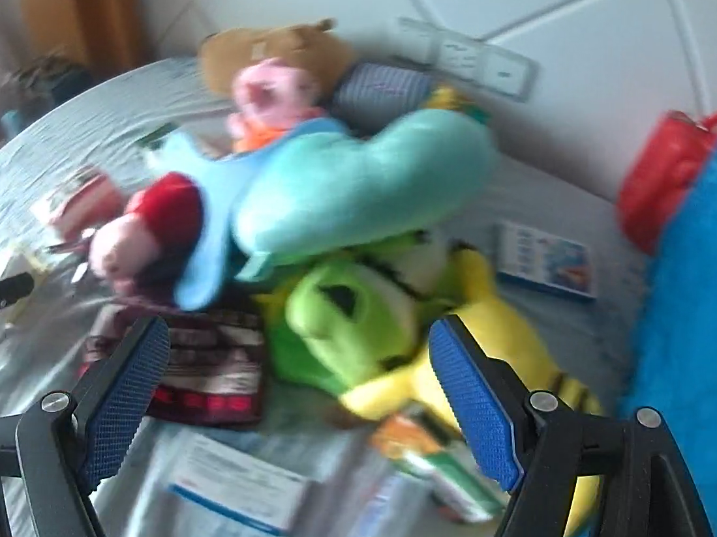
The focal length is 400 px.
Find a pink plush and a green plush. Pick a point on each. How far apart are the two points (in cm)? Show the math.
Pink plush: pixel (276, 95), depth ≈ 48.8 cm
Green plush: pixel (327, 192), depth ≈ 29.7 cm
Offset across the image ≈ 13.9 cm
Depth offset = 48.8 - 29.7 = 19.1 cm
Distance = √(offset across the image² + depth offset²) = √(13.9² + 19.1²) = 23.6 cm
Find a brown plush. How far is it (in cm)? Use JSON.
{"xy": [313, 48], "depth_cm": 61.4}
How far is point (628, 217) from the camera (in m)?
0.522
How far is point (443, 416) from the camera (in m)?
0.309
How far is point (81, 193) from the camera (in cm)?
51.0
